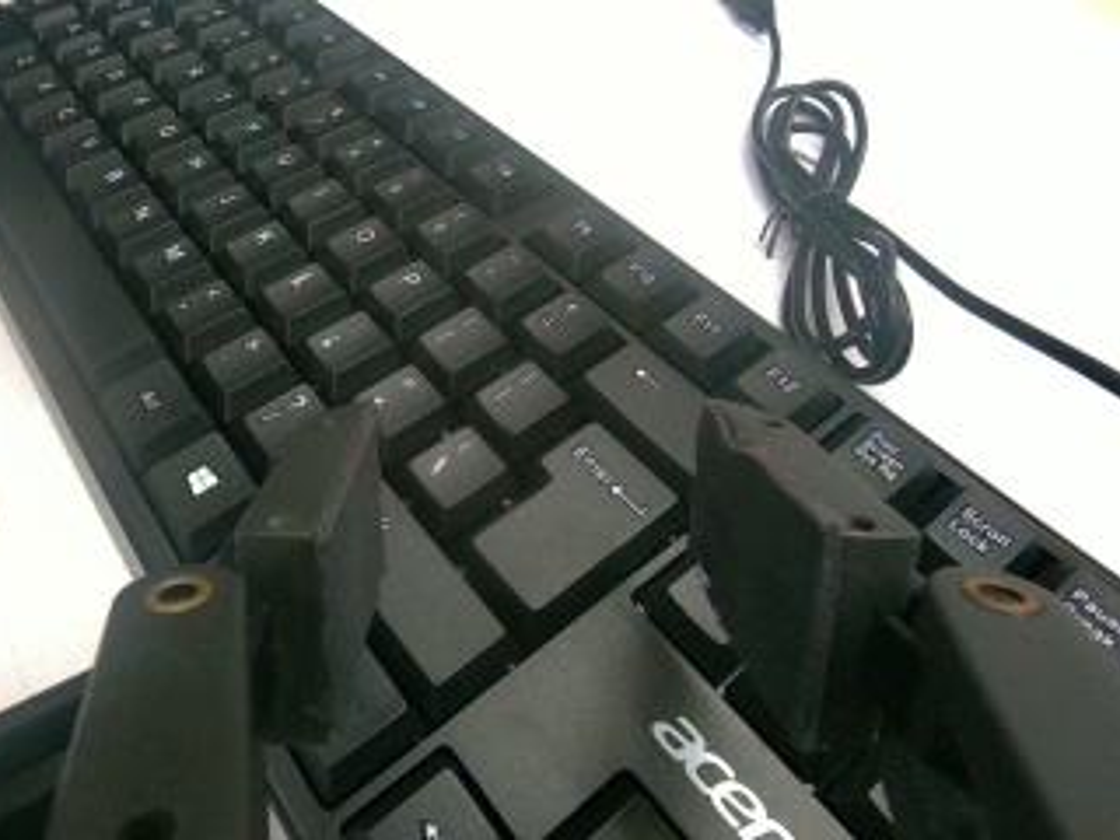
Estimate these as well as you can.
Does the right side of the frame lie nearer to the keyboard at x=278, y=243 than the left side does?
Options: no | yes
no
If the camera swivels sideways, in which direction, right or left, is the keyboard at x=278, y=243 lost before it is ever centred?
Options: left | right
right
